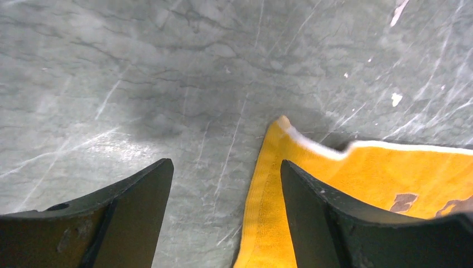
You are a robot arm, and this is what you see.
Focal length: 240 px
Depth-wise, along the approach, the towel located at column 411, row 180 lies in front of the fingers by 5.0 cm.
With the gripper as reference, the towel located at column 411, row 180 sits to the right.
